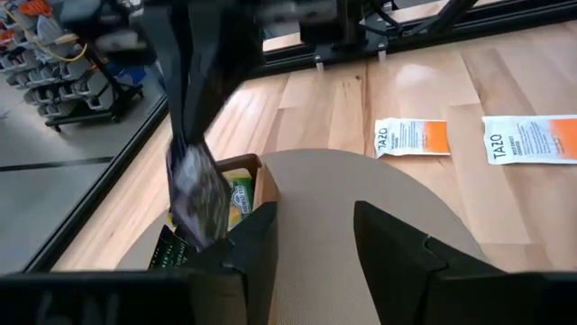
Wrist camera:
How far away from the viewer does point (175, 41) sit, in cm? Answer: 16.8 cm
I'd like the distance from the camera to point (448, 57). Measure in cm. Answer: 43.6 cm
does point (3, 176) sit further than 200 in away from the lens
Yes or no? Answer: no
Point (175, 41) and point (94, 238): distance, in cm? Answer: 33.7 cm
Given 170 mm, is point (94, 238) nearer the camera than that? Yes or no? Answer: no
